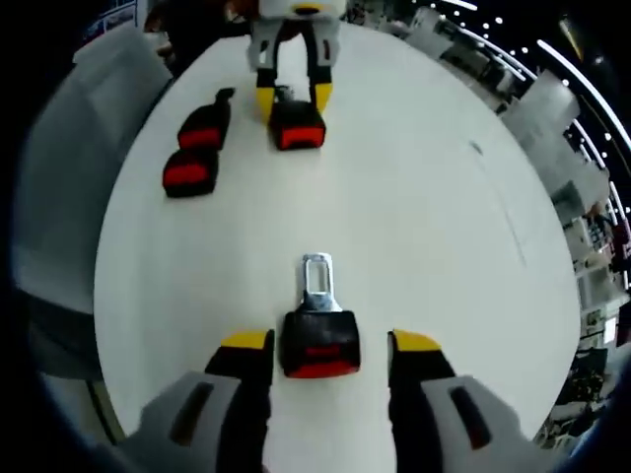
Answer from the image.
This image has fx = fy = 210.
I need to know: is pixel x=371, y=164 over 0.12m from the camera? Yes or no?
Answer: Yes.
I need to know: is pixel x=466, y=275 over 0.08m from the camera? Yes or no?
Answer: Yes.
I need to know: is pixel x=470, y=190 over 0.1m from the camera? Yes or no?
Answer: Yes.
